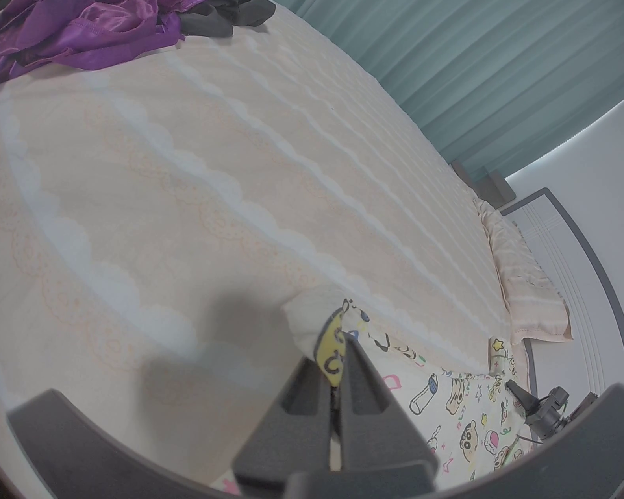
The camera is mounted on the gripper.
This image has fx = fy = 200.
### Camera-to-point (395, 45) range? No need to be exact.
722 millimetres

### Tell me the distance from the camera to point (473, 173). No need to be exact.
1156 millimetres

### Point (386, 230) closer than point (209, 229)? Answer yes or no.
no

### Is point (227, 304) or point (483, 203) the nearer one?
point (227, 304)

### What's the camera's distance to point (191, 241)? No need to be exact.
94 millimetres

